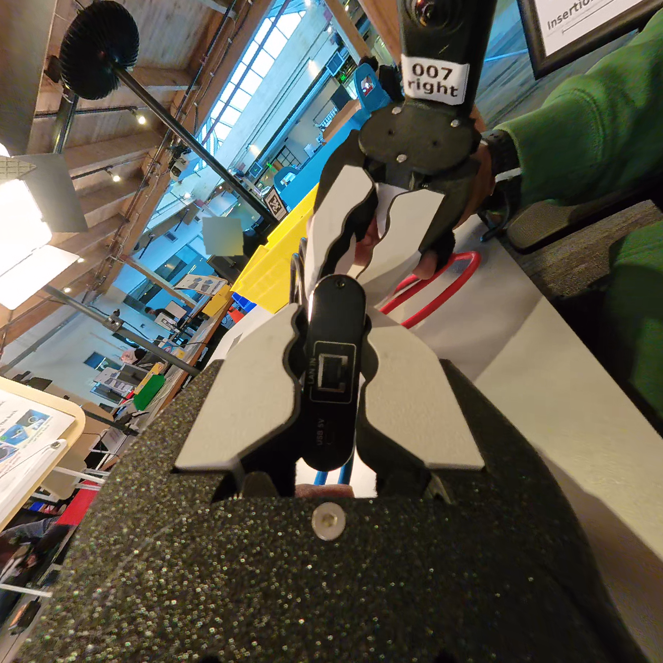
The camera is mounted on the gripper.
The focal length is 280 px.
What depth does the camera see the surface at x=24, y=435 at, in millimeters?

Somewhere near 459 mm.

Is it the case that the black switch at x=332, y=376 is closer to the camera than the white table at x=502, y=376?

Yes

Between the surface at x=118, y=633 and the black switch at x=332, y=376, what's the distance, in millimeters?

Roughly 81 mm in a straight line.

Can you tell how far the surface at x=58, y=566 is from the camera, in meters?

Around 1.152 m.

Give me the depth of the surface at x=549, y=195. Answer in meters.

That's 0.247 m.

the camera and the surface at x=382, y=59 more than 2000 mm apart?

Yes

